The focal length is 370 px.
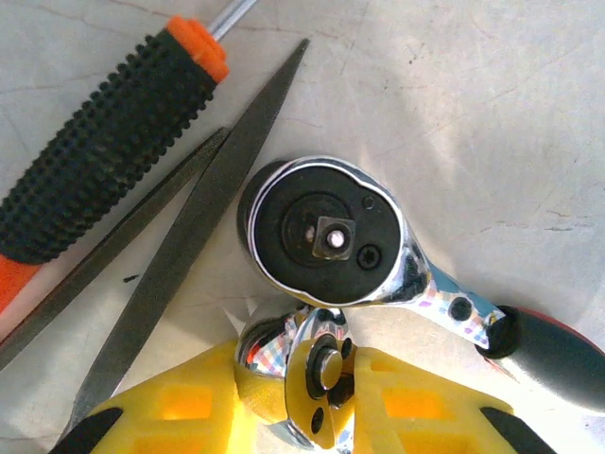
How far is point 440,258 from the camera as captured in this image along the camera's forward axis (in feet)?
0.316

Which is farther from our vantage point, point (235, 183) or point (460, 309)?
point (460, 309)

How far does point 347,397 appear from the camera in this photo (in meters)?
0.066

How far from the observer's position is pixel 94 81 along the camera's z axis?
2.37 inches

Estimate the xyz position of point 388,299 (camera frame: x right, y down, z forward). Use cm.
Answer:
(1.9, 1.4, 7.5)

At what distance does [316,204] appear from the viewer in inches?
2.54

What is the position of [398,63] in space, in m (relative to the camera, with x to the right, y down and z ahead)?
(0.020, -0.032, 0.072)

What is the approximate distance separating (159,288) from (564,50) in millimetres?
101

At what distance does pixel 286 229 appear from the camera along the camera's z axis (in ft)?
0.212

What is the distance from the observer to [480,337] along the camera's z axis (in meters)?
0.102

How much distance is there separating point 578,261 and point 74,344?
0.454 feet

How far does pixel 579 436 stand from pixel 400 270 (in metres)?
0.162

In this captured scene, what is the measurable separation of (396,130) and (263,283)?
0.045m

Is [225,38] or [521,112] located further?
[521,112]

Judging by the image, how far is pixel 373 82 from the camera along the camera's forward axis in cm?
7.2

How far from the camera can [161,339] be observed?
85mm
